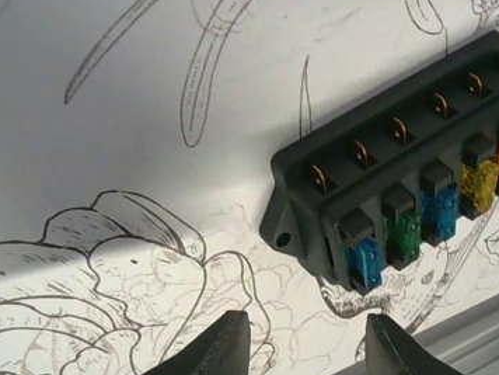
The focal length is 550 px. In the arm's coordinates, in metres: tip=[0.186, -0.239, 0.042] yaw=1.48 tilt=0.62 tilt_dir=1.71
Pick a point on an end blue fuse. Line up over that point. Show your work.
End blue fuse: at (363, 257)
Where the gripper would land: (221, 245)
Offset right in the image ≈ 0.028 m
Offset up in the image ≈ 0.008 m, ignoring height (the point only appears below the landing spot because of the viewpoint)
Image right, in the arm's axes = (cos(yaw), sin(yaw)) = (cos(1.48), sin(1.48)) = (0.091, 0.996)
Image up, in the arm's axes = (-sin(yaw), cos(yaw)) = (-0.996, 0.091)
Move = offset right × image right + offset up × image up = 0.028 × (0.091, 0.996) + 0.008 × (-0.996, 0.091) = (-0.005, 0.029) m
Goal = tip + move = (0.186, -0.239) + (-0.005, 0.029) = (0.181, -0.210) m
Distance to move = √((-0.005)² + 0.029²) = 0.029 m
Lined up before moving (within 0.02 m)? 0.029 ≥ 0.02, so no
